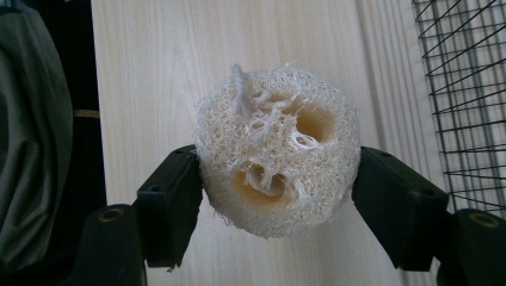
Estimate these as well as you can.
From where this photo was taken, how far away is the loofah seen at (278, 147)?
74 millimetres
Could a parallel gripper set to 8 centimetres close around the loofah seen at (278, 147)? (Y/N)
Y
